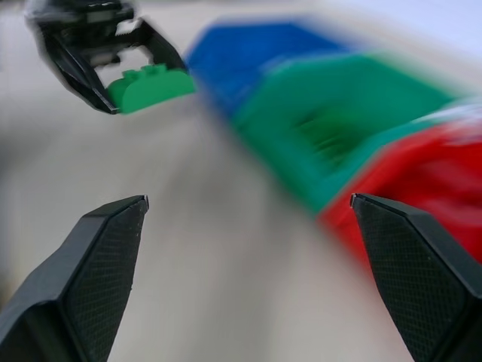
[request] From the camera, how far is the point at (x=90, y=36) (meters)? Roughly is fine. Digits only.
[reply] 0.22
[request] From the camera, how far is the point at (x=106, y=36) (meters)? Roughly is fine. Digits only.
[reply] 0.23
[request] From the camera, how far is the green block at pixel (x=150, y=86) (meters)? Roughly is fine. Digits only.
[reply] 0.21
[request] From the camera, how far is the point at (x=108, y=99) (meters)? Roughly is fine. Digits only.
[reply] 0.20
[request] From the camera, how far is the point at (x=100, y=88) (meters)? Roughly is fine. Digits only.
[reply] 0.19
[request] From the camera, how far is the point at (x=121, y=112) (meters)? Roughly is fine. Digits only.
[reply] 0.20
